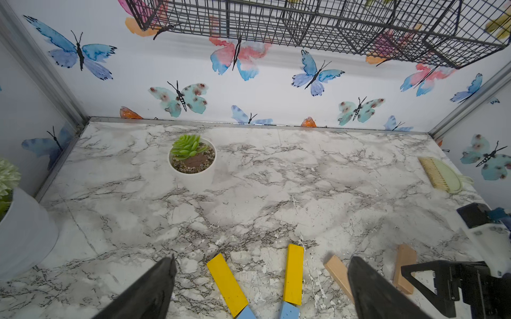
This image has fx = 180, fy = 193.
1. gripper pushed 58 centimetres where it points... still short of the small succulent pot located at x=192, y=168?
nope
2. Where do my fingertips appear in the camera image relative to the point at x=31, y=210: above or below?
below
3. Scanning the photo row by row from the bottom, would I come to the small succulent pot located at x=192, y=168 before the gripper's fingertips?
nope
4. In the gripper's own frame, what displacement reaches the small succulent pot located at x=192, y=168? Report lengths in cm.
left: 12.5, down: 7.8 and forward: 23.9
